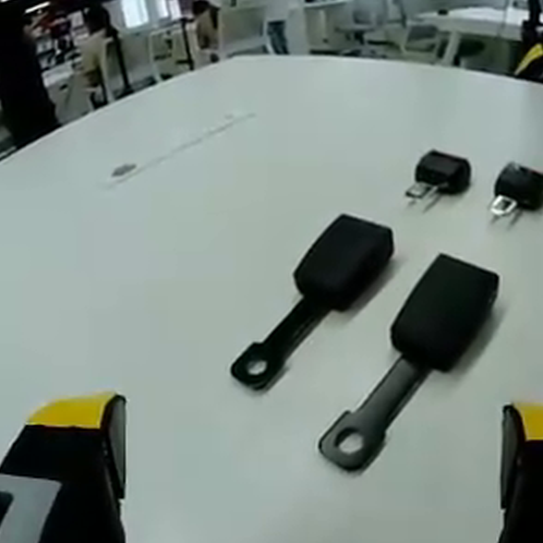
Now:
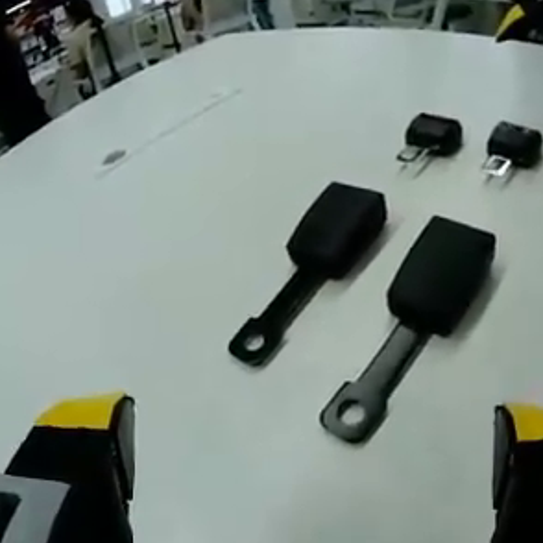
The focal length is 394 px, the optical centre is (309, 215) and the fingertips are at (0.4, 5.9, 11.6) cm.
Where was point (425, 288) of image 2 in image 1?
[428, 324]
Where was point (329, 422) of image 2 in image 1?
[327, 449]
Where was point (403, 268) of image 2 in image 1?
[408, 304]
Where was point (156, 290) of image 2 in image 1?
[159, 307]
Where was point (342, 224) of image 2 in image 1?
[349, 256]
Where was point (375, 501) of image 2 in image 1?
[370, 527]
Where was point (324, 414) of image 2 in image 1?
[322, 441]
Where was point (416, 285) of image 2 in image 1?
[419, 320]
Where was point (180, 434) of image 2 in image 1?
[177, 450]
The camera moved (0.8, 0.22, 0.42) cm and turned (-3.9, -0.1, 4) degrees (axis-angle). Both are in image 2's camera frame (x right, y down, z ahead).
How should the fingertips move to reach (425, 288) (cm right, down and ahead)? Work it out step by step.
Match in image 1: (428, 324)
Lens distortion: small
Without the rotation = (428, 324) rotated by (3.9, 0.1, -4) degrees = (433, 287)
Disparity in x = 433 - 425 = 8 px, too small to triangulate
Depth ≈ 22.2 cm
Right of the camera ≈ 6.9 cm
Down from the camera ≈ 4.3 cm
From the fingertips = (right, down, depth) - fingertips = (6.9, 4.3, 22.2) - (0.4, 5.9, 11.6) = (6.5, -1.6, 10.6) cm
Would closing now pinch that exact spot? no
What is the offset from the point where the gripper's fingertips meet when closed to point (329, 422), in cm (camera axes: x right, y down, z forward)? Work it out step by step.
Match in image 1: (327, 449)
Lens distortion: too large to triangulate
Depth ≈ 19.2 cm
Right of the camera ≈ 1.1 cm
Down from the camera ≈ 11.2 cm
From the fingertips = (right, down, depth) - fingertips = (1.1, 11.2, 19.2) - (0.4, 5.9, 11.6) = (0.7, 5.3, 7.6) cm
Would closing now pinch that exact spot? no
